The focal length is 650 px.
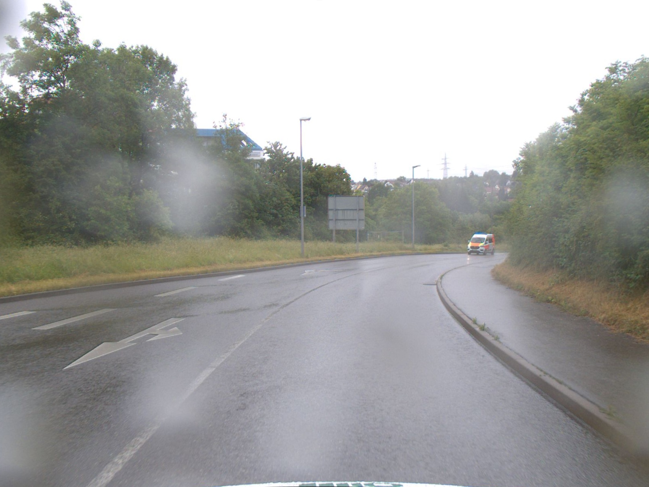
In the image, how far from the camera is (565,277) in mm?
16410

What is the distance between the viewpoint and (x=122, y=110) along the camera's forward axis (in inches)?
1285

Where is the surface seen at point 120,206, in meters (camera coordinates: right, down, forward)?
(-9.10, -1.57, 29.04)

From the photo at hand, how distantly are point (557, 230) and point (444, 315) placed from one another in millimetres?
5307

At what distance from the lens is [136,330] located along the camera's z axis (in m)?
10.8

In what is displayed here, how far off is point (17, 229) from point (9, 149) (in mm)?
4349

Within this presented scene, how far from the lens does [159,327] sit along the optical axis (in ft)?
36.1

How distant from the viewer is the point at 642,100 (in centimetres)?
1449

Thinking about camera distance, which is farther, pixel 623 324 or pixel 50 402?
pixel 623 324

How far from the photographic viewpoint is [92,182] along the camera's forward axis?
1187 inches

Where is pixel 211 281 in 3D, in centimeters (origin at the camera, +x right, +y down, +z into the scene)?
(-375, 120, 2165)

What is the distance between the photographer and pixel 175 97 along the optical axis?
4947 cm

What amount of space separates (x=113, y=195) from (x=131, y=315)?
20.4 metres

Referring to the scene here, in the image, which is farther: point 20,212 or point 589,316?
point 20,212

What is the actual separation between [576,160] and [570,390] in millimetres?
12475

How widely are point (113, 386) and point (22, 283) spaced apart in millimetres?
10601

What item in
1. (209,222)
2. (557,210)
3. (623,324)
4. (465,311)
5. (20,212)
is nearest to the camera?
(623,324)

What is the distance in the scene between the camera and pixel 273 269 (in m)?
29.7

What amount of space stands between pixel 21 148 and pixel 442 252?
47.8 m

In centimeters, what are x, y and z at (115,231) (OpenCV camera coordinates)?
(-944, -51, 2942)

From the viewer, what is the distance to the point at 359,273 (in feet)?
97.4

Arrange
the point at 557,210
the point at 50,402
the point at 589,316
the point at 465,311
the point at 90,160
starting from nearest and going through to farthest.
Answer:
the point at 50,402 < the point at 589,316 < the point at 465,311 < the point at 557,210 < the point at 90,160
